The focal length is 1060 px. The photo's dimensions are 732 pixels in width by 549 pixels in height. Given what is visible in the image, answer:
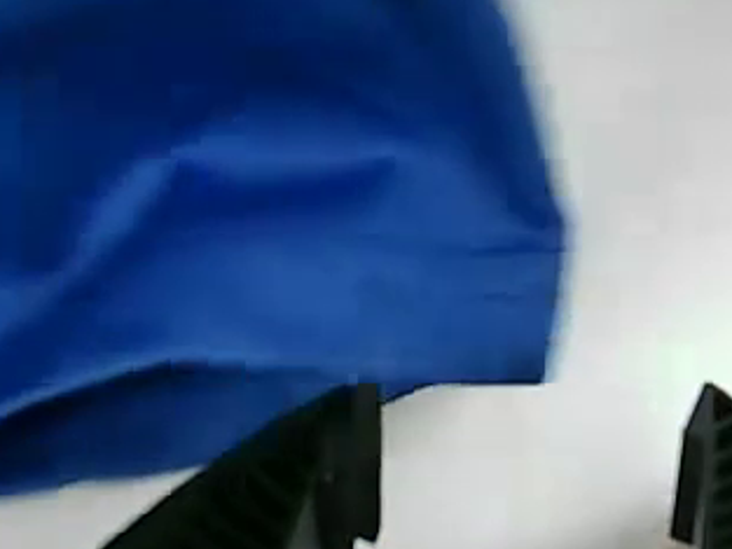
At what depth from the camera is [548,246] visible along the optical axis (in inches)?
5.96

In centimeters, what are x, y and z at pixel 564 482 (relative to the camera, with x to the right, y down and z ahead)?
(3.4, 3.6, 18.3)

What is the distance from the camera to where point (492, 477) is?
182mm

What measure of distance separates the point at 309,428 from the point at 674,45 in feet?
0.232

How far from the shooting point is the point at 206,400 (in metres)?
0.159

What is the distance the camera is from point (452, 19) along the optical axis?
132 millimetres

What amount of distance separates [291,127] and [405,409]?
5.4cm

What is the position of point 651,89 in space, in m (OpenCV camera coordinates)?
(0.039, -0.025, 0.145)

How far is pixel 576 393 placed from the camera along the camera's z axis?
0.173 meters

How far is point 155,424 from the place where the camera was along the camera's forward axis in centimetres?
16.1

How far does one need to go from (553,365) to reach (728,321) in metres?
0.029

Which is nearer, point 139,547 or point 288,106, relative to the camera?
point 139,547

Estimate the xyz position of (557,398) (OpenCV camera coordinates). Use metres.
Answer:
(0.031, 0.020, 0.173)

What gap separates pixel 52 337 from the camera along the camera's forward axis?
0.150m

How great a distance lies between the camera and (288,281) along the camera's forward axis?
0.150 metres

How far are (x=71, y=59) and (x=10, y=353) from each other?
0.043 meters

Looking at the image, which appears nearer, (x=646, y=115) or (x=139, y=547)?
(x=139, y=547)

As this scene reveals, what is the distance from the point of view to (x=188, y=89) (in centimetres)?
13.9

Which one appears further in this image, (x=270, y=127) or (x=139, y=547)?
(x=270, y=127)

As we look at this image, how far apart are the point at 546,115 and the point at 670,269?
34mm
